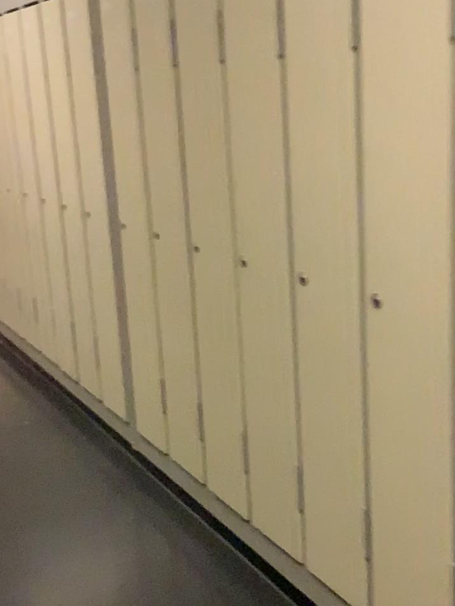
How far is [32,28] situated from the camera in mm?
4345

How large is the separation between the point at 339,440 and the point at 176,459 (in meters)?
1.18

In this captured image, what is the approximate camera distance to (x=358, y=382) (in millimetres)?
2274

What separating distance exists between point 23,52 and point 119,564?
7.89 feet

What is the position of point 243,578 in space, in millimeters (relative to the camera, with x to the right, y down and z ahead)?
(47, 806, 2954)

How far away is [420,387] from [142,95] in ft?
5.15

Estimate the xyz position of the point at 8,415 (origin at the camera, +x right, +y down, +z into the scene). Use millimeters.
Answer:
(-975, 506, 4530)

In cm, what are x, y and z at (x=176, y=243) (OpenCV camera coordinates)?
(-16, -18, 316)

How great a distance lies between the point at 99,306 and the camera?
3.93 meters

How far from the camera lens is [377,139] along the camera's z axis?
204cm

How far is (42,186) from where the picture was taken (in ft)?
14.4

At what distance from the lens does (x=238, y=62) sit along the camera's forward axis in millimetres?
2579

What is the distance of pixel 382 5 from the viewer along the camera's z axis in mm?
1961

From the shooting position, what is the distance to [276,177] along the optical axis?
2477 mm

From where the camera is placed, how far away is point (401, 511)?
2.18 m
